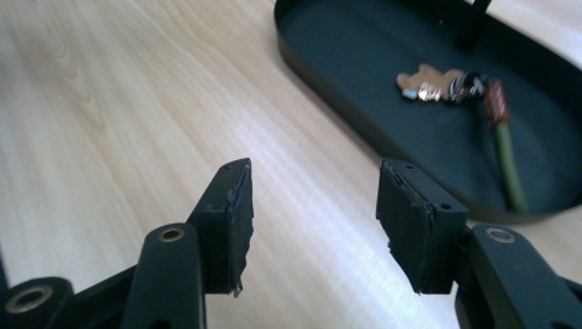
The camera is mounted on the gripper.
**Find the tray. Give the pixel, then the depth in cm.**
(357, 76), 26.6 cm

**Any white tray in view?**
No

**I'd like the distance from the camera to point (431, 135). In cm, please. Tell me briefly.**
Point (431, 135) sits 23.3 cm from the camera.

